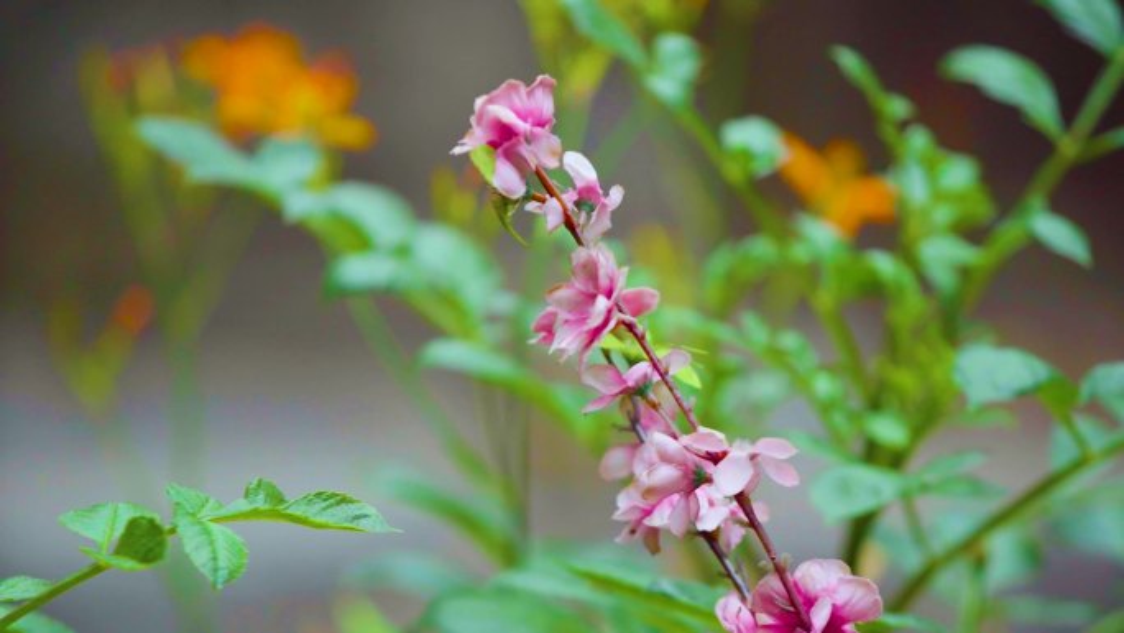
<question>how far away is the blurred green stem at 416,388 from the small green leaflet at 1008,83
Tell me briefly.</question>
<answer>Best guess: 9.5 inches.</answer>
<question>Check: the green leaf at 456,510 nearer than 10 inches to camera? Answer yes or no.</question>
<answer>no</answer>
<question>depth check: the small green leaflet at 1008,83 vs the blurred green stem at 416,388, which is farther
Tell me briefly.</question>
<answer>The blurred green stem, I'd say.</answer>
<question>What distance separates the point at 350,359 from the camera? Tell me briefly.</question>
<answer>I'd say 34.8 inches.</answer>
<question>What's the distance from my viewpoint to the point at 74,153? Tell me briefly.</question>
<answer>The point at 74,153 sits about 32.8 inches away.</answer>
